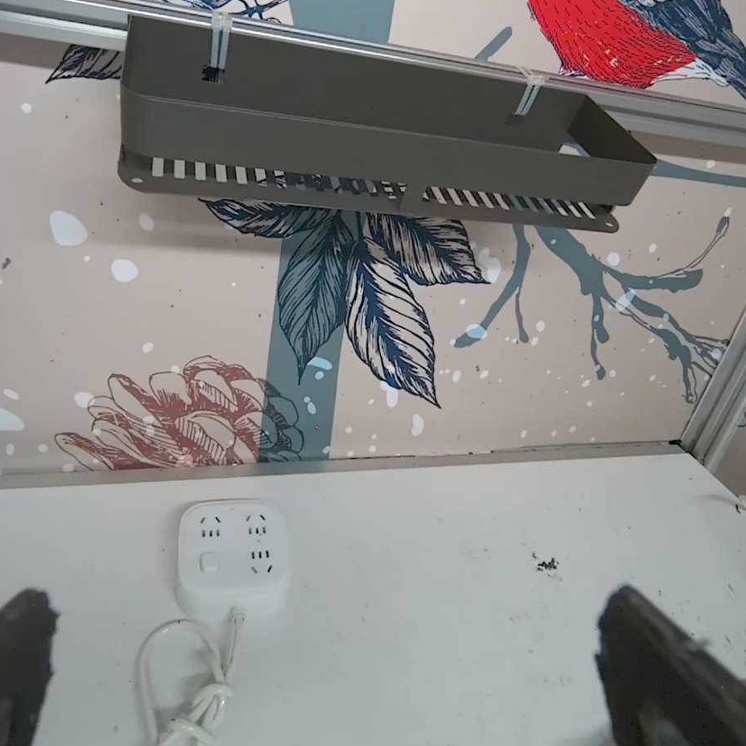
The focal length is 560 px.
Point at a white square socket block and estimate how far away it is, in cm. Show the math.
Location: (232, 554)
Opposite edges: (176, 567), (291, 567)
Span in the image = 291 − 176 = 115 px
Physical span ≈ 9.8 cm
Distance = focal length × physical span ÷ span in the image = 560 × 9.8 ÷ 115 = 47.7 cm
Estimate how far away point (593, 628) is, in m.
0.518
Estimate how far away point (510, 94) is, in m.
0.494
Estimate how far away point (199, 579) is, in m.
0.464
